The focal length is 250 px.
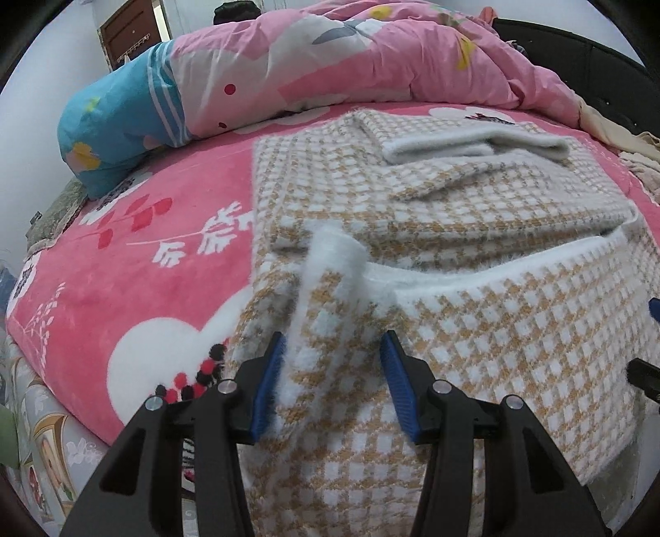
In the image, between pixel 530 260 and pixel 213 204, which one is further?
pixel 213 204

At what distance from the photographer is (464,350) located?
0.10 metres

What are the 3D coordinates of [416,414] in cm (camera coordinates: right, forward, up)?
(2.6, 6.6, -4.2)

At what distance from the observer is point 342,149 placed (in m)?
0.19

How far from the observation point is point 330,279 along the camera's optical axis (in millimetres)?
102

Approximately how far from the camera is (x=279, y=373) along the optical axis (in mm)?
92

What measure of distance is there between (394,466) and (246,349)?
3.35 inches

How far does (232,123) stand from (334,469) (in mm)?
526

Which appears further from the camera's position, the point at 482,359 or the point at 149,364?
the point at 149,364

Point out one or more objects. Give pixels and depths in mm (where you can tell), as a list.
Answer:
- dark headboard [578,46]
- pink floral blanket [124,281]: 185 mm
- fuzzy tan-and-white checked garment [474,339]: 99 mm

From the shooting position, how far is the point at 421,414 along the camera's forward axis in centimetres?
6.7

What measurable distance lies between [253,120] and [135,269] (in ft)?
1.21

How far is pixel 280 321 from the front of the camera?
11.8cm

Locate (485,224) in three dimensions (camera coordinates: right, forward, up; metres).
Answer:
(0.088, 0.123, 0.030)

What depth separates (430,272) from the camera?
13.2cm

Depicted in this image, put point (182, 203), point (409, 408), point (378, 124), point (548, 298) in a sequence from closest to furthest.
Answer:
1. point (409, 408)
2. point (548, 298)
3. point (378, 124)
4. point (182, 203)

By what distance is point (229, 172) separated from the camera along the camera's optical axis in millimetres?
279

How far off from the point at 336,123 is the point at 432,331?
254 mm
